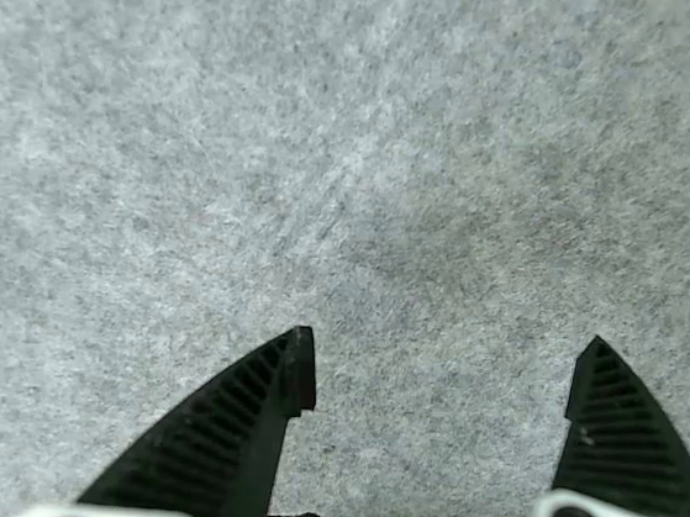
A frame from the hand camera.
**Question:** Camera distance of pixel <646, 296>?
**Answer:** 16.4 centimeters

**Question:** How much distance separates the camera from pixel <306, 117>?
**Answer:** 13.8 centimeters

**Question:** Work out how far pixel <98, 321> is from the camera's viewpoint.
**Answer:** 16.4 centimeters

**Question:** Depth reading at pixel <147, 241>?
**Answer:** 15.2 centimeters

